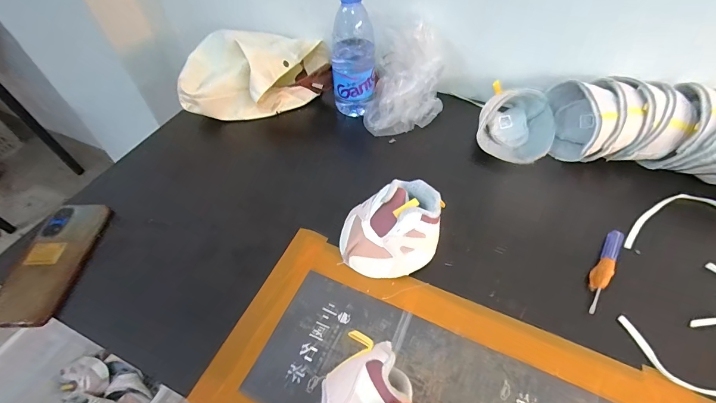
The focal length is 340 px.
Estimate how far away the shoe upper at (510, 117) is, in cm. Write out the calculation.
Edges: (479, 115), (555, 133)
Real span ~ 12.2 cm
Span in pixels = sqrt((555 - 479)**2 + (133 - 115)**2) = 78 px
Distance from the camera = focal length * real span / span in pixels = 340 * 12.2 / 78 = 53.2 cm
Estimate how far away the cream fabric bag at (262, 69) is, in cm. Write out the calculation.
Edges: (177, 81), (319, 93)
Real span ~ 25.6 cm
Span in pixels = sqrt((319 - 177)**2 + (93 - 81)**2) = 143 px
Distance from the camera = focal length * real span / span in pixels = 340 * 25.6 / 143 = 60.9 cm
